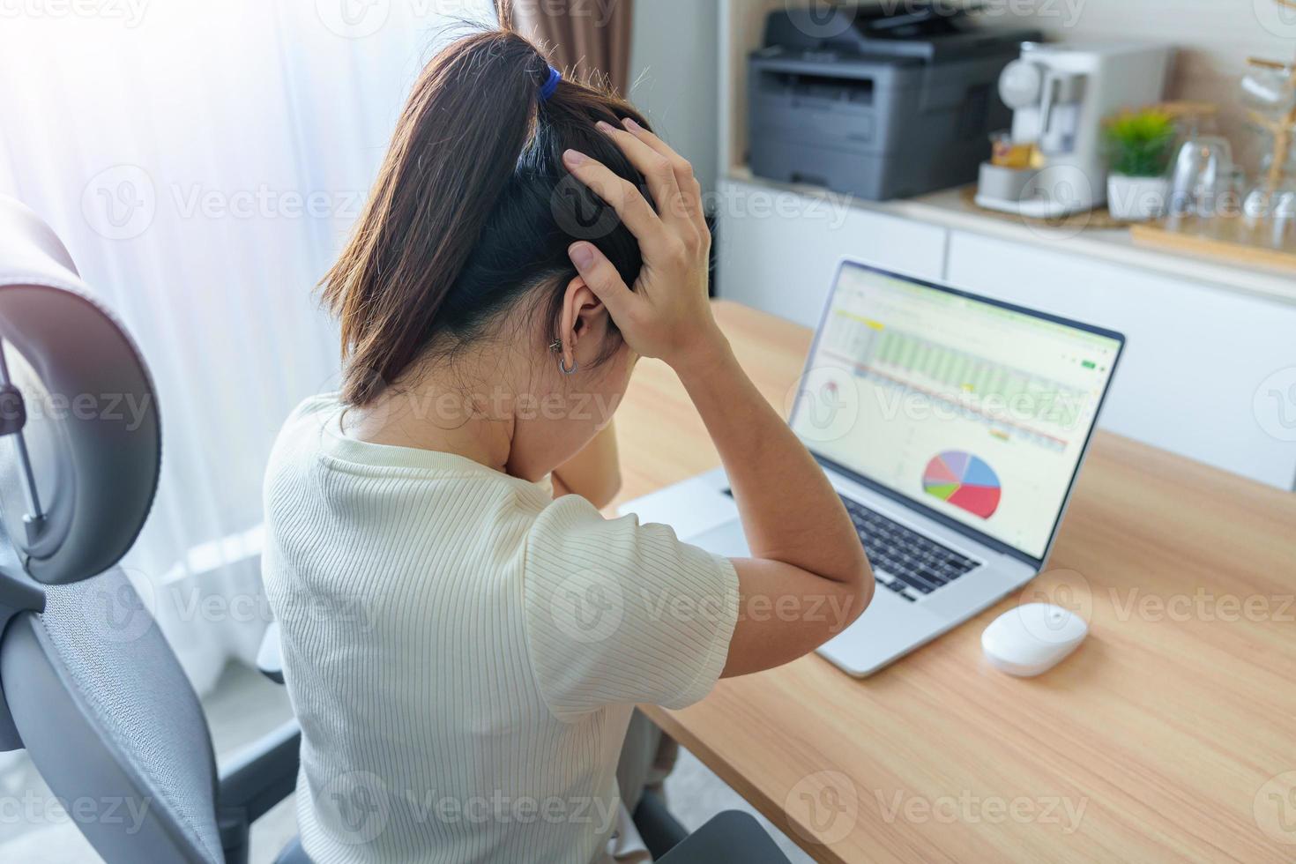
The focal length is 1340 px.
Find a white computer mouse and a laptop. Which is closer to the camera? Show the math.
White computer mouse: at (1031, 639), depth ≈ 113.9 cm
Laptop: at (928, 447), depth ≈ 136.5 cm
Comparison: 113.9 < 136.5
Answer: white computer mouse
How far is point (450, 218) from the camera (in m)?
0.964
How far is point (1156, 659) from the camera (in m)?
1.155
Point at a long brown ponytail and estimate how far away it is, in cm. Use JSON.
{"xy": [468, 206], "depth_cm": 96.2}
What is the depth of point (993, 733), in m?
1.086
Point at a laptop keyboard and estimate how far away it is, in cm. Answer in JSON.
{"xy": [902, 554], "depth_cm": 130.0}
